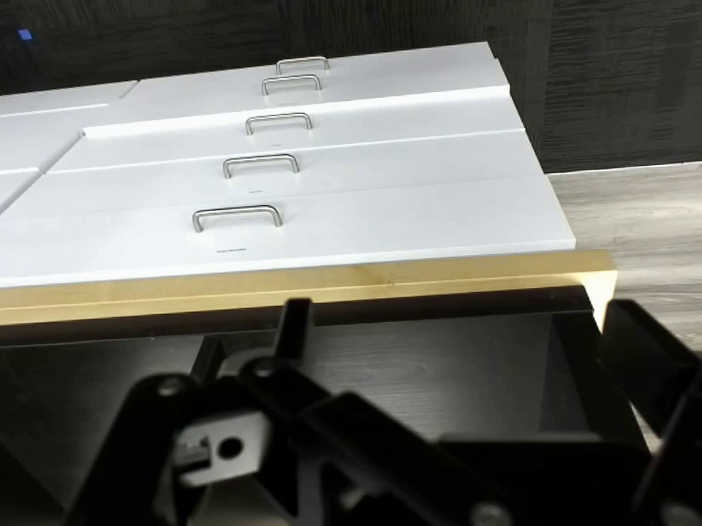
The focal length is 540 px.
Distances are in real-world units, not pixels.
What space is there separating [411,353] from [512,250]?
0.156 meters

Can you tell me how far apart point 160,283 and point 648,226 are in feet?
4.692

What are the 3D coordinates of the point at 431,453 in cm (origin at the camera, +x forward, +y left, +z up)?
(8.4, -1.3, -3.0)

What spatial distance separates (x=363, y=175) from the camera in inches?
29.34

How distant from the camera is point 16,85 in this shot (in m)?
1.367

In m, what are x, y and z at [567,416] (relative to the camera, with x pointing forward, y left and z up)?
(0.495, -0.201, -0.142)

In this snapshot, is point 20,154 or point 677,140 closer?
point 20,154

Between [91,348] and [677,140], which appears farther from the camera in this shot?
[677,140]

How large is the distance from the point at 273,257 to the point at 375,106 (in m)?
0.446

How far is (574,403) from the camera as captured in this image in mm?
469

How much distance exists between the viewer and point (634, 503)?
79 millimetres

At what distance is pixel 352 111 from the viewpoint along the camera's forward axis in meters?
0.940

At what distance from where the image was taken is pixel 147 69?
132.1cm

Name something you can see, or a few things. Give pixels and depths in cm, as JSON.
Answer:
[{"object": "bare cubby floor", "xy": [428, 372], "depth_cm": 58.1}]

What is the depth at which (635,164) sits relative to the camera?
1.402 metres

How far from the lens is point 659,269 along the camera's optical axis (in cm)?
164.3

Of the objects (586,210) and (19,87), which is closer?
(19,87)

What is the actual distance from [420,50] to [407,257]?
2.417ft
